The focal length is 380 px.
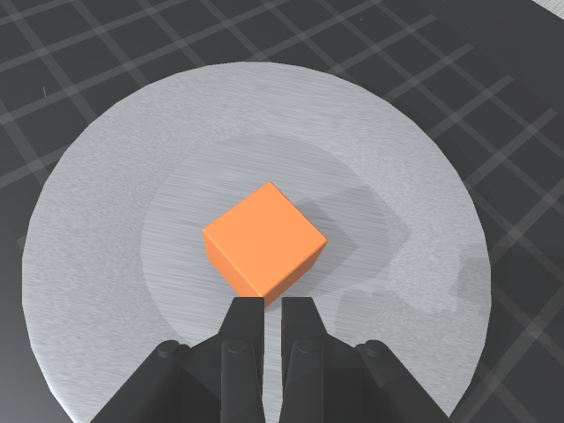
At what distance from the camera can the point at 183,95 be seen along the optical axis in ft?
0.789

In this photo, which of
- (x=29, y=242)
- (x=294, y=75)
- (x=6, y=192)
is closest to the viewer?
(x=29, y=242)

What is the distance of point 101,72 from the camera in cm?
25.8

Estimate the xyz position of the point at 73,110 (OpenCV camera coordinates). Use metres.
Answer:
(-0.134, -0.065, 0.242)

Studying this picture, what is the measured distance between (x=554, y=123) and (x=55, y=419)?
0.368m

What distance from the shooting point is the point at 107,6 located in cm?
28.7

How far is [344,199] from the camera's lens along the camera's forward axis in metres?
0.231

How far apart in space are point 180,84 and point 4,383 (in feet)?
0.612

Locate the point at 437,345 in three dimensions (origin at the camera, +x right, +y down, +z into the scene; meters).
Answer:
(0.078, 0.068, 0.189)

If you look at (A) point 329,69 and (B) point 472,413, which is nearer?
(B) point 472,413

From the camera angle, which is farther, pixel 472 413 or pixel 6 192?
pixel 6 192

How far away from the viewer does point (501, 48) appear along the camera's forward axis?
0.320 meters

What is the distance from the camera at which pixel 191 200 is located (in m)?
0.219

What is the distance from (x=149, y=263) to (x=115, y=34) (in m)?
0.182

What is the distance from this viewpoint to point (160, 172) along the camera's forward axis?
223mm

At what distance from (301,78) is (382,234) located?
119mm

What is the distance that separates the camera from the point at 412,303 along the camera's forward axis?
20.2 centimetres
